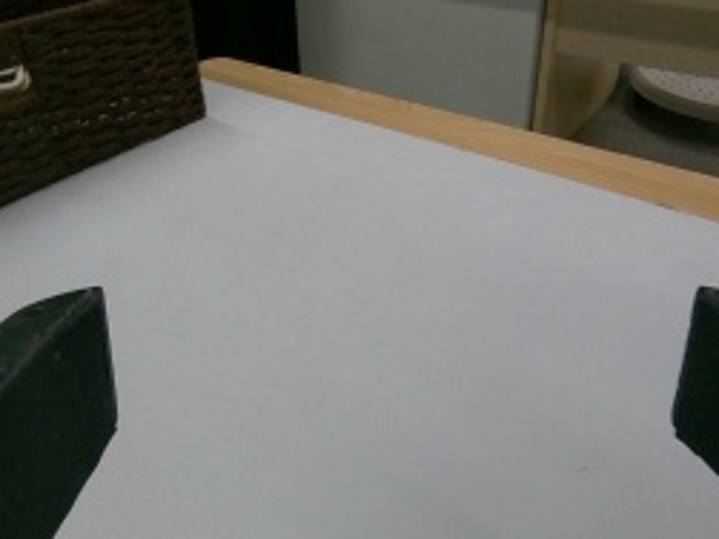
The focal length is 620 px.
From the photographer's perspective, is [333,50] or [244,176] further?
[333,50]

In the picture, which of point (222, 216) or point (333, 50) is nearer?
point (222, 216)

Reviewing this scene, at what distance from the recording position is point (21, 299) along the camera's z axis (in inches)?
14.40

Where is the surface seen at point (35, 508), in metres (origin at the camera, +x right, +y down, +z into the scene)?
(-0.037, 0.028, 0.070)

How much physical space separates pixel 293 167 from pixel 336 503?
0.288 metres

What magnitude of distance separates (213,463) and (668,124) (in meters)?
1.883

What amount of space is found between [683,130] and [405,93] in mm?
795

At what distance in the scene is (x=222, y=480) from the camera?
0.263 m

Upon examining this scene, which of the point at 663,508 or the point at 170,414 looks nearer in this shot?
the point at 663,508

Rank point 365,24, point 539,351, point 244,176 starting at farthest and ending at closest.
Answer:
1. point 365,24
2. point 244,176
3. point 539,351

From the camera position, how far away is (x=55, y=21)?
0.431 m

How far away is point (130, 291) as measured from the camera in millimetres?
368

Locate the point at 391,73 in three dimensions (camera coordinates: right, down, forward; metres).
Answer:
(0.087, -0.548, 1.745)

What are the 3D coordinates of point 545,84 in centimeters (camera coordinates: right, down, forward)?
(44.8, -44.6, 151.6)

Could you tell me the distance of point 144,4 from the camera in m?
0.478

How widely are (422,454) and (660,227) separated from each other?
22.8 centimetres

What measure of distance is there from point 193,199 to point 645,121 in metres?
1.723

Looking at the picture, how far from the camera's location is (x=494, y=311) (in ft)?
1.112

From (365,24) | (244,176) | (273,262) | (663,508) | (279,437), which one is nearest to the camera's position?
(663,508)

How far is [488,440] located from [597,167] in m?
0.299

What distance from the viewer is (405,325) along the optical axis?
334 millimetres

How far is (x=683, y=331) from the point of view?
12.63 inches

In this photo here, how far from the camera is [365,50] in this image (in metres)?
1.759
